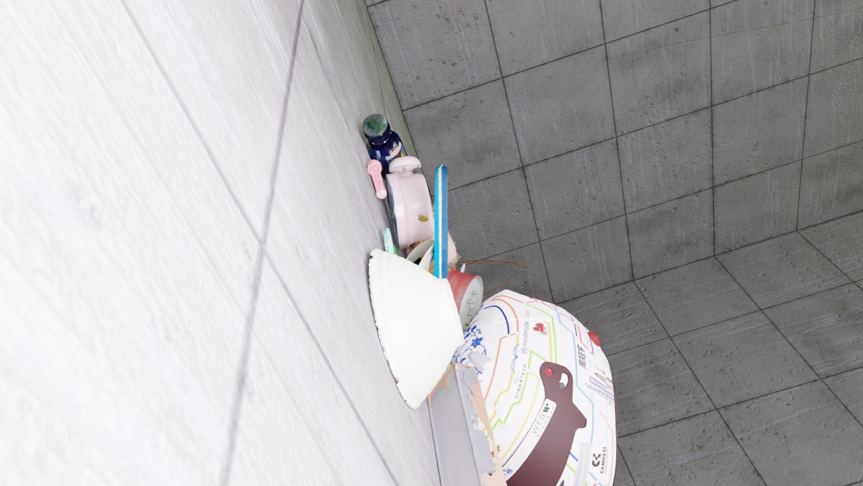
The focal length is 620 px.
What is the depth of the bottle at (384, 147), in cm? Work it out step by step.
Edges: (365, 117), (395, 158)
Physical span ≈ 8.2 cm
Span in pixels = √((395 − 365)² + (158 − 117)²) = 51 px
Depth = focal length × physical span ÷ span in pixels = 620 × 8.2 ÷ 51 = 99.7 cm
